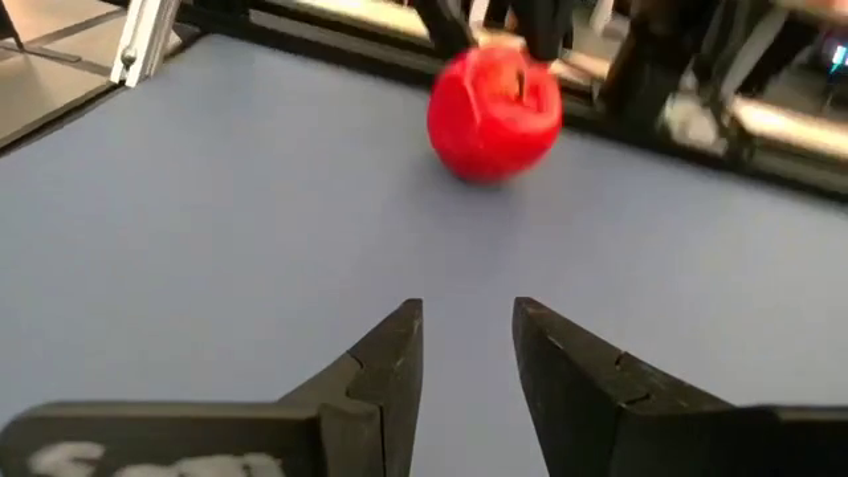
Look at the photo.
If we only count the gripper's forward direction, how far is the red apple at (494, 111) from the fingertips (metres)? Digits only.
0.153
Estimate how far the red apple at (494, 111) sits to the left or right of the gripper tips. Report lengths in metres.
right by 0.028
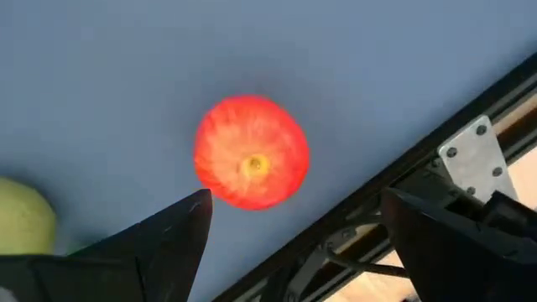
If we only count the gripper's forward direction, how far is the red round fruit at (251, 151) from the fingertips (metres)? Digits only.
0.045
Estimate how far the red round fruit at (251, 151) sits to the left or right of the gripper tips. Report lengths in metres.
left by 0.020
